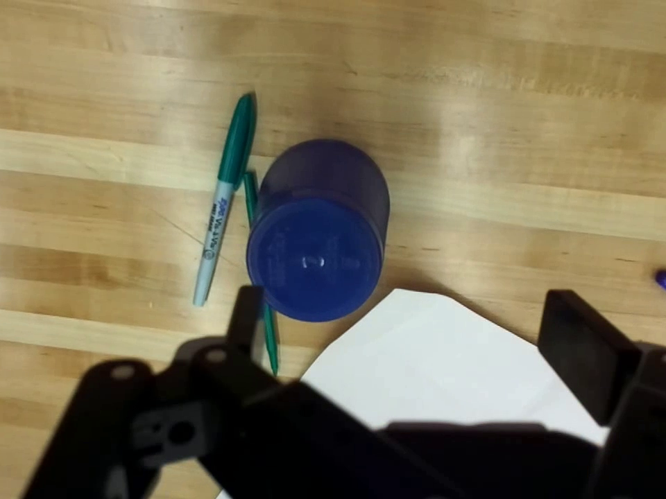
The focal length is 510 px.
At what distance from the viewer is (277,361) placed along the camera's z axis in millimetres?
359

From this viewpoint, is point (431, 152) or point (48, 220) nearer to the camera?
point (431, 152)

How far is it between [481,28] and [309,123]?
0.11m

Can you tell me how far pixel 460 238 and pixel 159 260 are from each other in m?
0.20

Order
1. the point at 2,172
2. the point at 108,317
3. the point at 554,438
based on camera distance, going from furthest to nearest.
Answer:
the point at 108,317, the point at 2,172, the point at 554,438

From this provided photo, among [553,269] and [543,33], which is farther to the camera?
[553,269]

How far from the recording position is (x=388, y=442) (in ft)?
0.27

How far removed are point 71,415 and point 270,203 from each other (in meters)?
0.15

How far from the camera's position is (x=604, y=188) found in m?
0.31

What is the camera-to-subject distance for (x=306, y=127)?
11.84 inches

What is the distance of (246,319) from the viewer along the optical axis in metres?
0.13

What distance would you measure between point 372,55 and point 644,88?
15.0 centimetres

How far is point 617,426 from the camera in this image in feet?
0.29

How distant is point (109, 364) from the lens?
0.339 ft

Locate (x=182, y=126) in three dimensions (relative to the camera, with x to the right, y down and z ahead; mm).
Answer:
(-91, -74, 303)

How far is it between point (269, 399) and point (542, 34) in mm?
266

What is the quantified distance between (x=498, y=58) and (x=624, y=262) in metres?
0.15

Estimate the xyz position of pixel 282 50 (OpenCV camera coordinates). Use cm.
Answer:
(-2.9, -11.2, 28.5)

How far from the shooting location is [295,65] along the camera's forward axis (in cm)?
28.8

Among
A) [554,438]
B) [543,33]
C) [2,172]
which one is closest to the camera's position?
[554,438]

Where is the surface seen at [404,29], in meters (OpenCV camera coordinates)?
(0.039, -0.120, 0.280)

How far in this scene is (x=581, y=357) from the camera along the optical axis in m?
0.14
